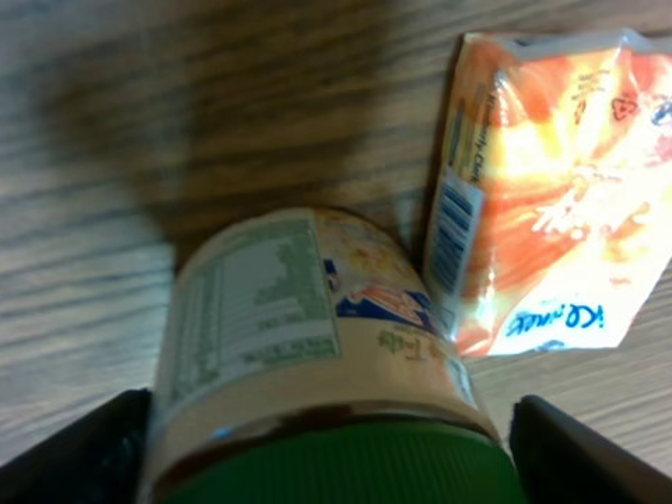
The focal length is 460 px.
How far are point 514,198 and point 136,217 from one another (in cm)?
8.6

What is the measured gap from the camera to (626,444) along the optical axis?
8.82 inches

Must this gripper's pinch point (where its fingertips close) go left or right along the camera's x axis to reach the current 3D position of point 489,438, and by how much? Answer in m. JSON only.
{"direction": "right", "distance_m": 0.026}

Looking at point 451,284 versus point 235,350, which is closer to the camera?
point 235,350

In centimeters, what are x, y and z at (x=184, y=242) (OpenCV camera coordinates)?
(-3.8, -0.2, 11.2)

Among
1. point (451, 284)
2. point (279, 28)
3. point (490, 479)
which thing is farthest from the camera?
point (451, 284)

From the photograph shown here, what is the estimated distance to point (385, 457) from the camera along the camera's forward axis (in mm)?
62

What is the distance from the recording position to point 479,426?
0.08 m

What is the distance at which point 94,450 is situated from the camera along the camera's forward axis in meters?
0.07

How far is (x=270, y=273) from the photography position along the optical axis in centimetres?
9.2

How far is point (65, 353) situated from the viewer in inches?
4.97

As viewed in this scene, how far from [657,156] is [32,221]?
14.0 cm

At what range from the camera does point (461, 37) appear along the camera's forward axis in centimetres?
9.5

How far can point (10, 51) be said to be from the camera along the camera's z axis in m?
0.08

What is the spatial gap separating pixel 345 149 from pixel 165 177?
4.1 centimetres

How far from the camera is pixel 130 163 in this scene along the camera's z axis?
3.87 inches

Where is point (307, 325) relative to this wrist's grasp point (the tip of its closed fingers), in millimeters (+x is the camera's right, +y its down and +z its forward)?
(-5, -22, -15)

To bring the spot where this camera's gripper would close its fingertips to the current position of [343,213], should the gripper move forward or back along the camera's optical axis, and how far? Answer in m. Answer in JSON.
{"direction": "forward", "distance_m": 0.020}

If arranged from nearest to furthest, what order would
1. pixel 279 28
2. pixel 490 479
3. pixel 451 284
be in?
pixel 490 479 → pixel 279 28 → pixel 451 284

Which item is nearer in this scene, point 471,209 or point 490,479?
point 490,479

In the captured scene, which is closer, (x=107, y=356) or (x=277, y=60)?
(x=277, y=60)

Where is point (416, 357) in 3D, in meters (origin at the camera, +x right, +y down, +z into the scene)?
(0.014, 0.018, 0.080)

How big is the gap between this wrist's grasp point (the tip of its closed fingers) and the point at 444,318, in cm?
4.2

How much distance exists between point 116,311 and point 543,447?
0.11m

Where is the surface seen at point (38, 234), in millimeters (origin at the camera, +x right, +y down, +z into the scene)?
(-69, -4, 104)

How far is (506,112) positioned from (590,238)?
0.134 ft

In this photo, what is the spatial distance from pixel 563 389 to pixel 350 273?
0.14 m
